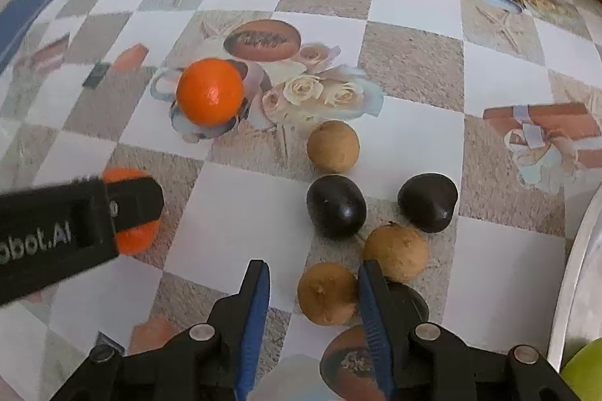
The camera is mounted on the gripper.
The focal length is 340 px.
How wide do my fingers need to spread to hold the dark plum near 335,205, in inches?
about 0.9 in

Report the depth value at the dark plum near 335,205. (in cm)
about 13.3 cm

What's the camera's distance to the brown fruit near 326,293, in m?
about 0.123 m

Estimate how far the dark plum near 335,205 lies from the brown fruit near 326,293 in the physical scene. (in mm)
about 35 mm

